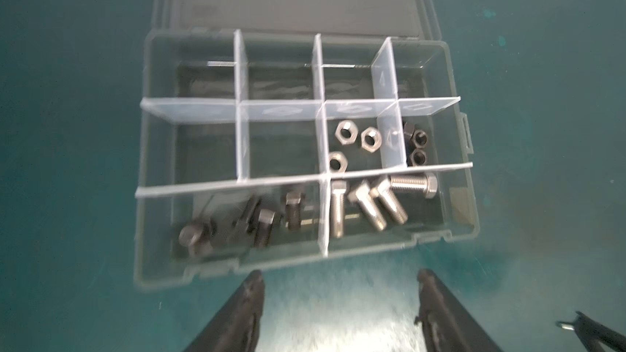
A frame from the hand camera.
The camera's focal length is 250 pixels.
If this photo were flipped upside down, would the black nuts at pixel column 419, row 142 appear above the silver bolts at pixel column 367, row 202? no
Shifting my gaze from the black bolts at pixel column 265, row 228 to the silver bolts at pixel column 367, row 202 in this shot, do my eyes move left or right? right
